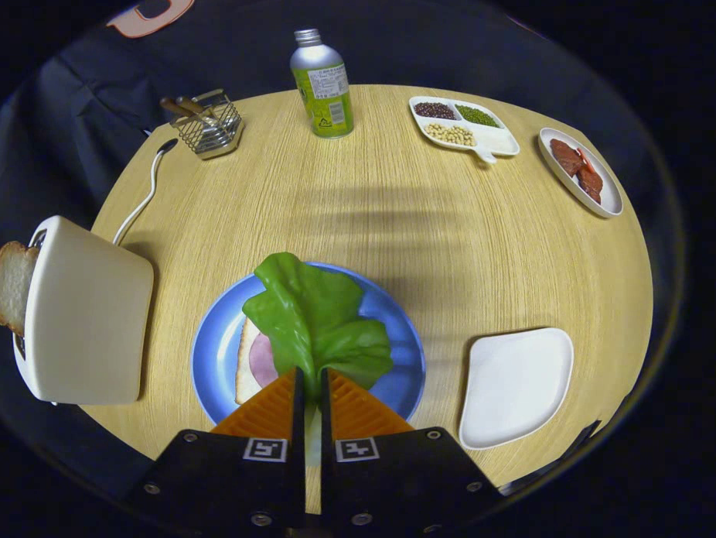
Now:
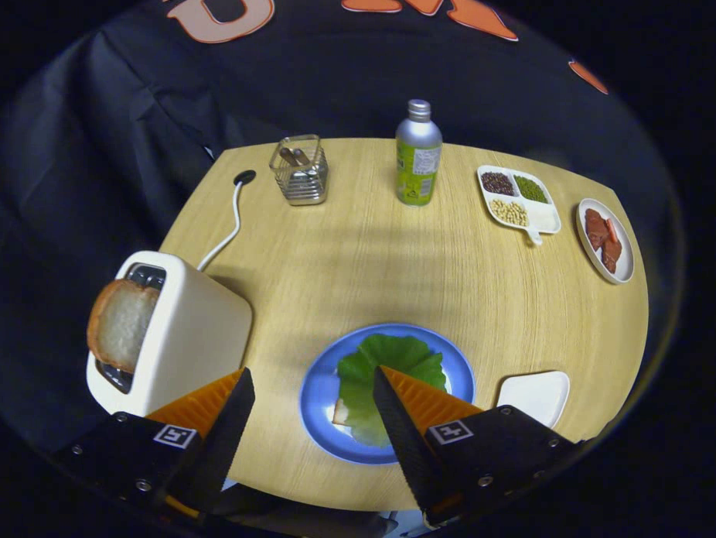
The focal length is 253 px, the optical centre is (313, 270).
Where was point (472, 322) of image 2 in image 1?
[412, 257]
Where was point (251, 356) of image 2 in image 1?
[156, 319]
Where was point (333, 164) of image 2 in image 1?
[250, 117]
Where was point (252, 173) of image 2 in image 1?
[174, 141]
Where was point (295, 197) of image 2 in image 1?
[203, 150]
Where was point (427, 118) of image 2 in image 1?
[317, 41]
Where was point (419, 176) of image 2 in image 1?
[324, 101]
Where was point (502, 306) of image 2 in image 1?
[453, 235]
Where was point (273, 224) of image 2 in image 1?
[184, 182]
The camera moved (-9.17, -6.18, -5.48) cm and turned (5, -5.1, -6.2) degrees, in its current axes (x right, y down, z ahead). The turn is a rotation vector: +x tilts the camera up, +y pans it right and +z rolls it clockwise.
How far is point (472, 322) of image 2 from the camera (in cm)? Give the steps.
Match in image 1: (412, 257)
Lens distortion: too large to triangulate
Depth by eye: about 28.2 cm
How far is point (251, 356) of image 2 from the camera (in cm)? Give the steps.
Match in image 1: (156, 319)
Lens distortion: too large to triangulate
Depth by eye: about 33.2 cm
